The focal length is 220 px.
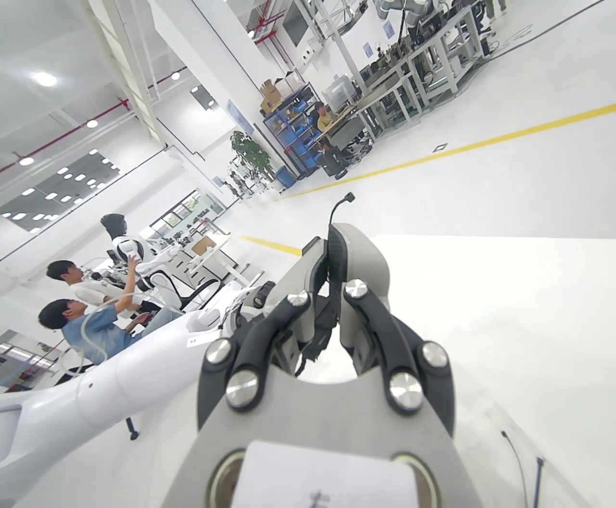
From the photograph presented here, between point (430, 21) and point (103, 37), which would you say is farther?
point (103, 37)

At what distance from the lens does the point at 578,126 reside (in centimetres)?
136.8

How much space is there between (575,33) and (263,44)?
627.1cm

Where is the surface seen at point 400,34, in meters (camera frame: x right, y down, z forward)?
(1.049, -2.887, 3.052)

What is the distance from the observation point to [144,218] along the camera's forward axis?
519.3cm

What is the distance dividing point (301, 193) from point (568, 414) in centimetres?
441.9

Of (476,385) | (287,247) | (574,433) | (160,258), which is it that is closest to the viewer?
(574,433)

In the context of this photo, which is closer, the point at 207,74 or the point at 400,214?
the point at 400,214

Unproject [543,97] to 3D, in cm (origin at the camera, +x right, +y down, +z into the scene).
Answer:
(180.9, -116.2, 178.4)

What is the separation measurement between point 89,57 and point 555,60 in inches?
287.16

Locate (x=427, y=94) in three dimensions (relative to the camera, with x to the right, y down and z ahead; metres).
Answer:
(1.503, -2.129, 3.180)

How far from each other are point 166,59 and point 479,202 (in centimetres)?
713.5

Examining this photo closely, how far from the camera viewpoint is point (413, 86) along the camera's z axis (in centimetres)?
330.6

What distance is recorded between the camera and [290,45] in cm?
559.6

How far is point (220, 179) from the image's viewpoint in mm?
5975

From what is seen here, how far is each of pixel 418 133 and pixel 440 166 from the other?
1190mm

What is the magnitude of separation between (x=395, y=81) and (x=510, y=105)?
1.77 m

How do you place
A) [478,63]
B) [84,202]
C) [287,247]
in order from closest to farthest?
[287,247]
[478,63]
[84,202]

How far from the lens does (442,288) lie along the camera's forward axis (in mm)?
396

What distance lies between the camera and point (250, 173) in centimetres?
560.8

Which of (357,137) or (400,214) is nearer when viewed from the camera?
(400,214)

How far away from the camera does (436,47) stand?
280.9 cm

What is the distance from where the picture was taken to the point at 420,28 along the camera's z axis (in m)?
2.89
